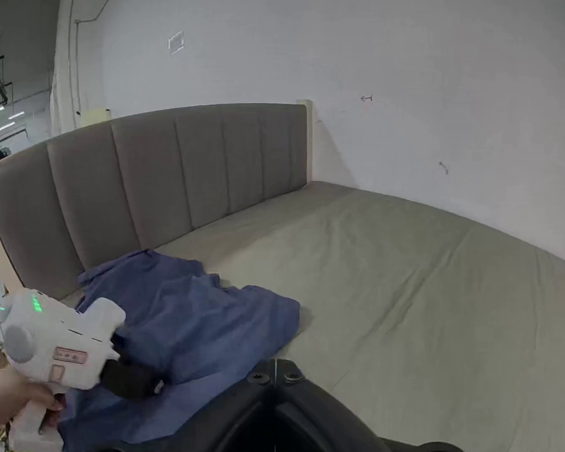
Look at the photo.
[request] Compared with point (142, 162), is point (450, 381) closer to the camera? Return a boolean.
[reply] true
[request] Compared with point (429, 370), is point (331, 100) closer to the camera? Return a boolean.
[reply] false
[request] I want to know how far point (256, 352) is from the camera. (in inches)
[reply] 11.2
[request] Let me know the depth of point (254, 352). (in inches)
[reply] 11.2
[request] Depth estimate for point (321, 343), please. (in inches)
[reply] 12.2
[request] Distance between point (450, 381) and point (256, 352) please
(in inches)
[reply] 10.9
